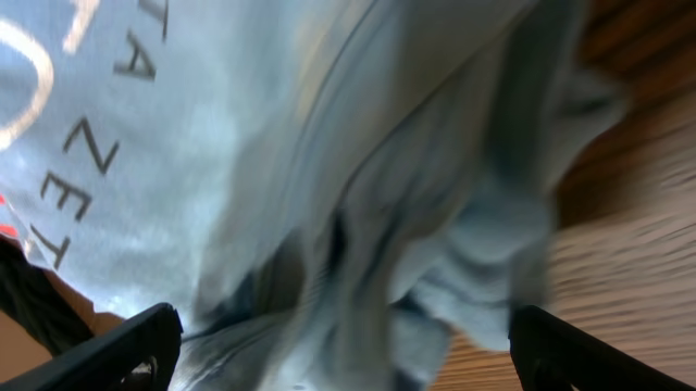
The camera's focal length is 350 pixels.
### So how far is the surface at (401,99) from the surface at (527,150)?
0.035 m

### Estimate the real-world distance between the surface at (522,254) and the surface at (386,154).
0.051 m

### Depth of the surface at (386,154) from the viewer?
0.098 m

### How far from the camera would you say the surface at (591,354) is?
0.066 m

